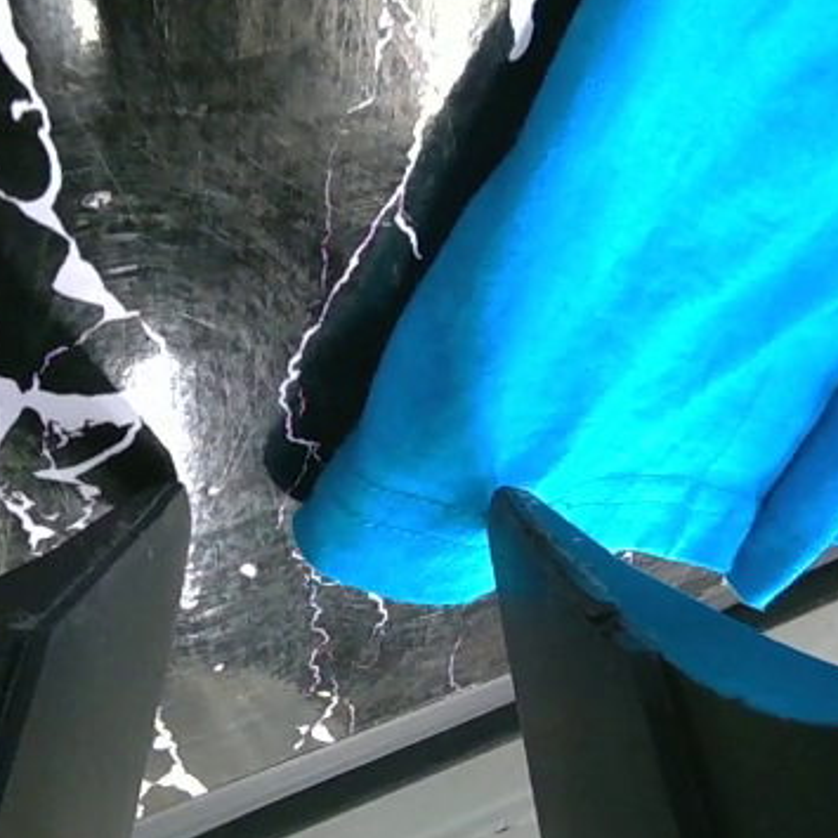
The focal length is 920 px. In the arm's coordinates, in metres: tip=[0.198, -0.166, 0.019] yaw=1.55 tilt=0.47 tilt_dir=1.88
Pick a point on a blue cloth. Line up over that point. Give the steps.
Blue cloth: at (773, 249)
Spot straight below the gripper: (318, 484)
Error right in the picture ≈ 0.083 m
Error up in the picture ≈ 0.028 m
Picture right, in the arm's axes = (cos(yaw), sin(yaw)) = (cos(1.55), sin(1.55)) = (0.021, 1.000)
Picture up, in the arm's axes = (-sin(yaw), cos(yaw)) = (-1.000, 0.021)
Move = error right × picture right + error up × picture up = 0.083 × (0.021, 1.000) + 0.028 × (-1.000, 0.021) = (-0.026, 0.084) m
Goal = tip + move = (0.198, -0.166) + (-0.026, 0.084) = (0.172, -0.082) m
Distance to move = √((-0.026)² + 0.084²) = 0.088 m
Already lined up (within 0.02 m)? 0.088 ≥ 0.02, so no
